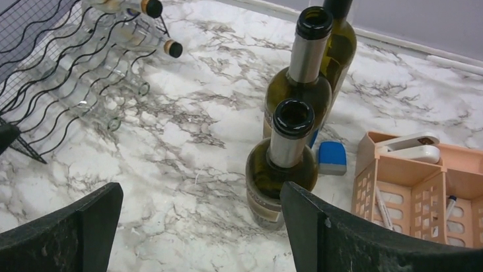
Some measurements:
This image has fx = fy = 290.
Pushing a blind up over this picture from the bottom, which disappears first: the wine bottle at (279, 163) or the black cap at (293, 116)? The wine bottle
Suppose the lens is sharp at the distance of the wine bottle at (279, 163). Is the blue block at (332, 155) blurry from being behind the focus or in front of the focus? Behind the focus
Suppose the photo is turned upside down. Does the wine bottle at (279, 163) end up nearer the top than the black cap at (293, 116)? Yes
